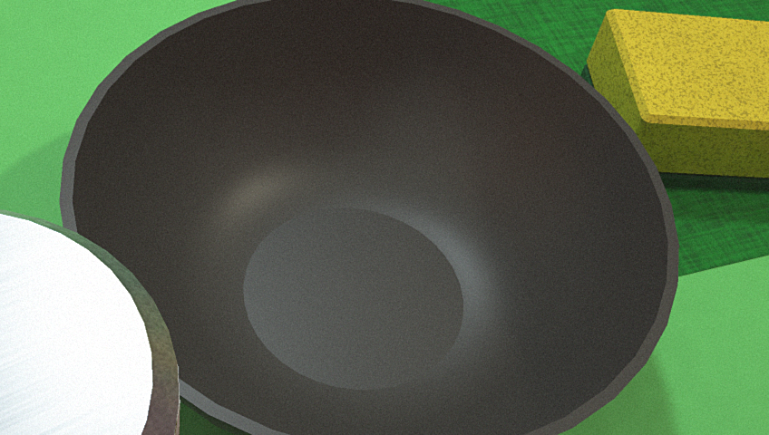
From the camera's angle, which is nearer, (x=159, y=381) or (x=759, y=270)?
(x=159, y=381)

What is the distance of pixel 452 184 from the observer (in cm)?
32.5

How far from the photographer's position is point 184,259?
0.950ft

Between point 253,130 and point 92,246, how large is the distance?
0.489 feet

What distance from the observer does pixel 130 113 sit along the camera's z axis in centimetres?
28.0

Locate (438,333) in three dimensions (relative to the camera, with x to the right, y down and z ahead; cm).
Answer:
(1.6, 3.4, 29.6)

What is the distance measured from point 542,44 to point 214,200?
0.519ft

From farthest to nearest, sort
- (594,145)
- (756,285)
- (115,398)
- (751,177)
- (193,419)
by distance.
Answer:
(751,177)
(756,285)
(594,145)
(193,419)
(115,398)

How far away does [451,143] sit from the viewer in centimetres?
32.6

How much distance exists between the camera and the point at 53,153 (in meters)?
0.322

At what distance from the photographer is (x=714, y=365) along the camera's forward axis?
0.310 metres

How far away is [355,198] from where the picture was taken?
324 millimetres

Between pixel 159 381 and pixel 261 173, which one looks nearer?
pixel 159 381

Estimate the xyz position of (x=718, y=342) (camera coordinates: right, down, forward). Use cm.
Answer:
(10.4, 3.9, 31.6)

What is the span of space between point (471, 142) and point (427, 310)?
0.058 m

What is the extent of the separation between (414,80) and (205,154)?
7.1 cm

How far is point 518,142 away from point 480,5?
108 millimetres

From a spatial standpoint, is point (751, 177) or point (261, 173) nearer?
point (261, 173)

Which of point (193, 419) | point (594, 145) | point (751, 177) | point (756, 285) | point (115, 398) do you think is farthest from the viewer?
point (751, 177)

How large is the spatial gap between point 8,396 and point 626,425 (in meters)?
0.193

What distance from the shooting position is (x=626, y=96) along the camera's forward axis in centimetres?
34.4

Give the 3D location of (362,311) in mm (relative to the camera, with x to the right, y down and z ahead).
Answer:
(-7, 27, 297)

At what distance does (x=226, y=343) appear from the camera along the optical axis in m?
0.280
